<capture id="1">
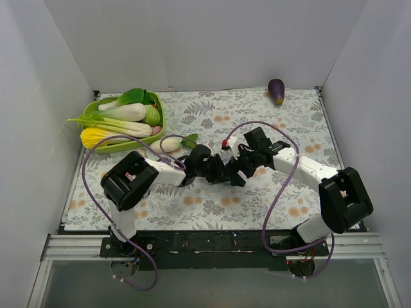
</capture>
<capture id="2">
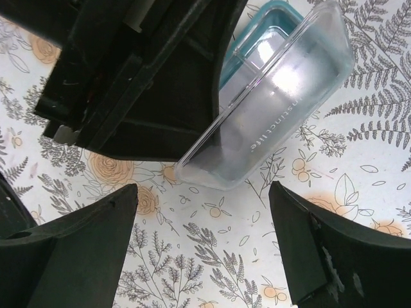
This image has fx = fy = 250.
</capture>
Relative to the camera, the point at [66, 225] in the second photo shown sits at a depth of 0.084 metres.
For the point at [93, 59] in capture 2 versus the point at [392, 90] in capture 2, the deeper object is the point at [392, 90] in capture 2.
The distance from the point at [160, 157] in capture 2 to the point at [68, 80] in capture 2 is 0.061 metres.
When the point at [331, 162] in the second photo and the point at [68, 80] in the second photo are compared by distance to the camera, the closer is the point at [68, 80] in the second photo.
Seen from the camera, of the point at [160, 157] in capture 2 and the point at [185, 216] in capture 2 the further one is the point at [185, 216] in capture 2.
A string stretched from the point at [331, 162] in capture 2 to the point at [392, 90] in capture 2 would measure 0.060 metres.
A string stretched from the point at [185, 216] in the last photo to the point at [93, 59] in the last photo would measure 0.161 metres.
